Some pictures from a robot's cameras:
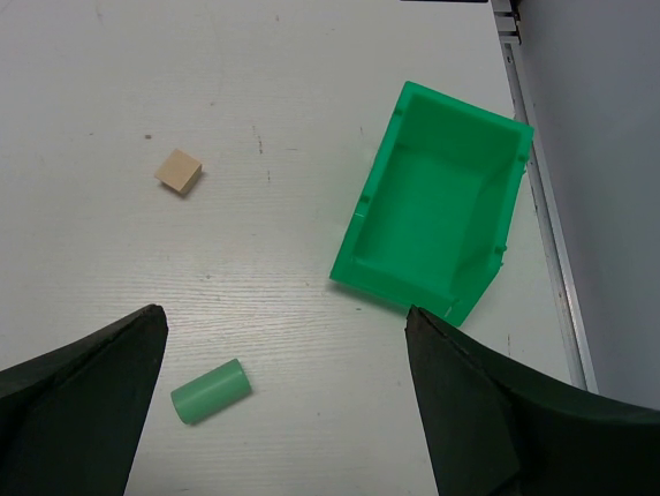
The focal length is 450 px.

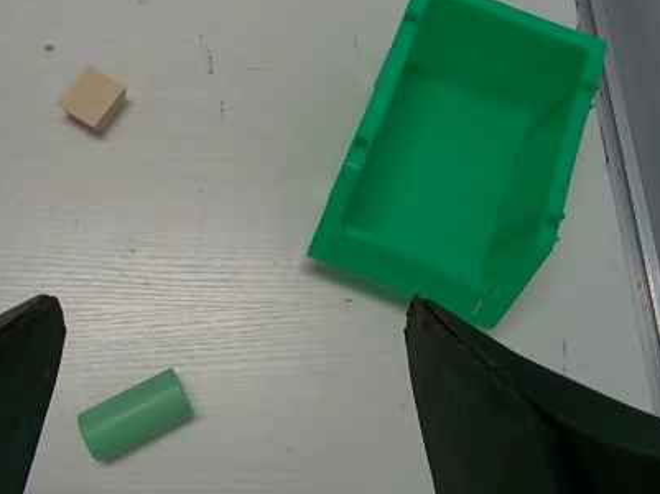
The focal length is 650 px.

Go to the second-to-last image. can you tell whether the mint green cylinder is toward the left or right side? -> left
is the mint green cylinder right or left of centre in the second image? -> left
